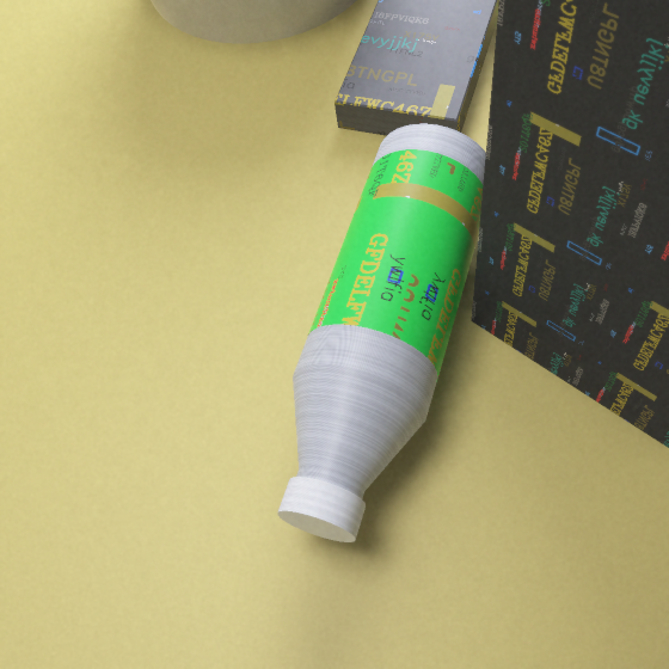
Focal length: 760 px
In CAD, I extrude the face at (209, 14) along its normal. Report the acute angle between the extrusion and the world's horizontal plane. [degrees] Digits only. 9
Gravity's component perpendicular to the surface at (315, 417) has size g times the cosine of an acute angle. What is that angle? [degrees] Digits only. 36
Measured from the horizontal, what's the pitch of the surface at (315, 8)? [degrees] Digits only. 80
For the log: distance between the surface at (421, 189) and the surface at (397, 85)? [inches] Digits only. 4.1
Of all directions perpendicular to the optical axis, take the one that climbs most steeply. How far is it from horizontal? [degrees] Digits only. 30
